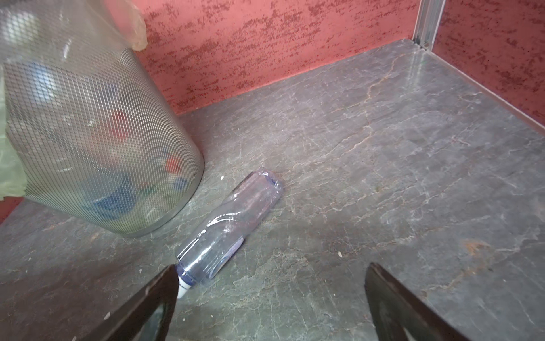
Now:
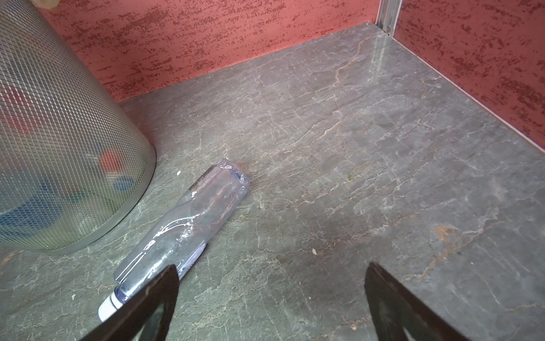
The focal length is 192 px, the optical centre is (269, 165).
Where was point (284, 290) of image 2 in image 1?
[311, 285]
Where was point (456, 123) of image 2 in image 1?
[496, 140]
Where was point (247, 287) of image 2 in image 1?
[277, 278]
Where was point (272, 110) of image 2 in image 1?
[304, 125]
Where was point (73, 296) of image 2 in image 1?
[140, 270]
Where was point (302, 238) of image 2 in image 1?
[329, 241]
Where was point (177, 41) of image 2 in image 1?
[224, 65]
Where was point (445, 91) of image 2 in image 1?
[485, 107]
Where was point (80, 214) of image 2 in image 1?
[149, 205]
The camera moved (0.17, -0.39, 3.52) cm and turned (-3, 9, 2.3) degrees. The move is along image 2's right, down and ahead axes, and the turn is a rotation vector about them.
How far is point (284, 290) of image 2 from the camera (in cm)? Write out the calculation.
In image 1: (311, 285)
Lens distortion: small, but non-square pixels can throw off triangulation
Depth by eye ≈ 19.2 cm
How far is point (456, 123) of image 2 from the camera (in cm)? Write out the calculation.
In image 1: (496, 140)
Lens distortion: small
With the camera's turn undone = (496, 140) rotated by (3, -9, -2.3) degrees = (435, 127)
Disparity in x = 435 - 456 = -21 px
Pixels from centre = 435 - 269 = 166 px
Depth = (focal length * move right - pixels from centre * move ahead) / disparity = (192 * 0.17 - 166 * 3.52) / (-21) = (32.64 - 584.32) / (-21) = -551.68 / (-21) = 26.3 cm
